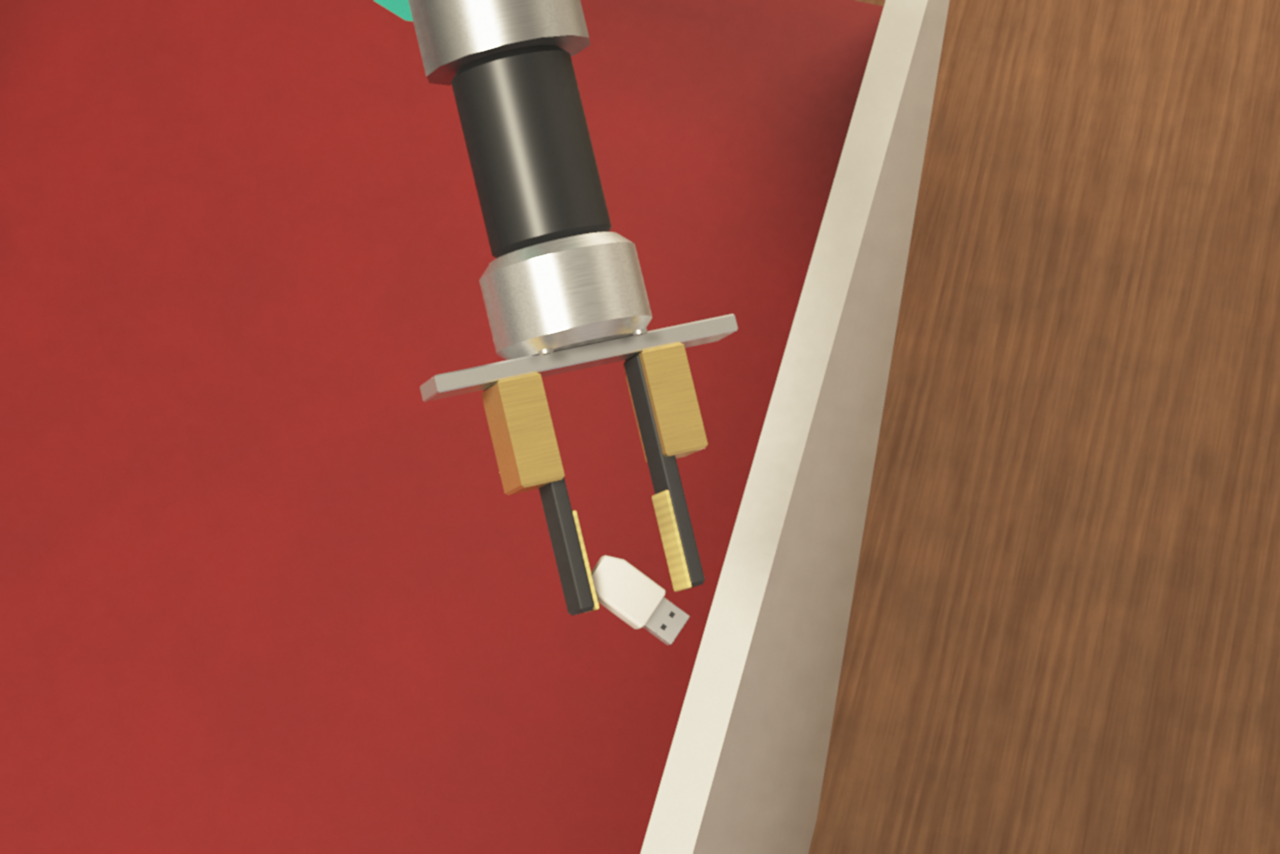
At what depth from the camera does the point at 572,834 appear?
142.8cm

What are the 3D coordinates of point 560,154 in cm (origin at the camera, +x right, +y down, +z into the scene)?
(-2.7, -9.3, 107.6)

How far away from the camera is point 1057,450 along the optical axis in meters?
2.70

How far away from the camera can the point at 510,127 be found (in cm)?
107.5

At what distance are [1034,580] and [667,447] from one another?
157.2 centimetres

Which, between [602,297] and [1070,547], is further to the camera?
[1070,547]

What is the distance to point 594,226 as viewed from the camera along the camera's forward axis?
1.08 meters

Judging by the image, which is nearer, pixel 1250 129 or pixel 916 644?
pixel 916 644

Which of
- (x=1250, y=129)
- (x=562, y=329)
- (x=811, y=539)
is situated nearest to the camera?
(x=562, y=329)

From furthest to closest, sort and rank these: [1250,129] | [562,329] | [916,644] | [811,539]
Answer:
[1250,129] → [916,644] → [811,539] → [562,329]

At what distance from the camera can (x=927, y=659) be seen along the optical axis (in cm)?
256.5

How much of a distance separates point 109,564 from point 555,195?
1.676 ft

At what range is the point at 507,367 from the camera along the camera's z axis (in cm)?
107.0

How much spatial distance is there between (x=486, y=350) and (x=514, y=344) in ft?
1.73

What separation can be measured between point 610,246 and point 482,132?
0.195 ft

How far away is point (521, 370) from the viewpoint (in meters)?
1.07

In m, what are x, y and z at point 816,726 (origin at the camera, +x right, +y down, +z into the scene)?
(0.118, 0.200, 2.108)

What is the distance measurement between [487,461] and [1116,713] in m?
1.11

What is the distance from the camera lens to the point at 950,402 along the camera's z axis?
107.37 inches

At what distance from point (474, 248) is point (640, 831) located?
1.166ft

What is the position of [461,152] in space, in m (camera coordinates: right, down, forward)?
(-0.095, -0.146, 1.678)

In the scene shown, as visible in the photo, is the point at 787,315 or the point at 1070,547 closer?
the point at 787,315

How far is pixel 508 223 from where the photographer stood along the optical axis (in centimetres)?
107.6
